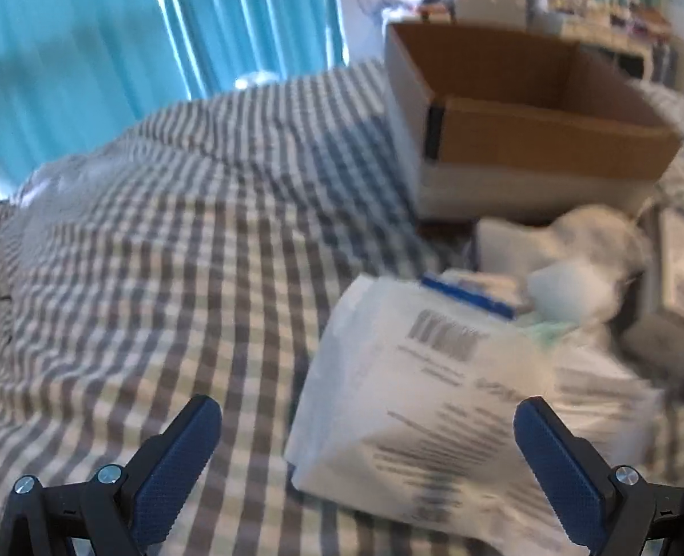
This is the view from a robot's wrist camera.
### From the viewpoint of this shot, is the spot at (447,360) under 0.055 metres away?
no

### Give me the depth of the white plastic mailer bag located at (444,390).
Roughly 0.116 metres from the viewpoint.

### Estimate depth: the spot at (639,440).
Maybe 0.100 metres.

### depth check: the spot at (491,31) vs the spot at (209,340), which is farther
The spot at (491,31) is farther.

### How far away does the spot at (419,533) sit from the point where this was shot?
I'd estimate 0.122 metres.

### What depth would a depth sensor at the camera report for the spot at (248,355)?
I'd estimate 0.183 metres.

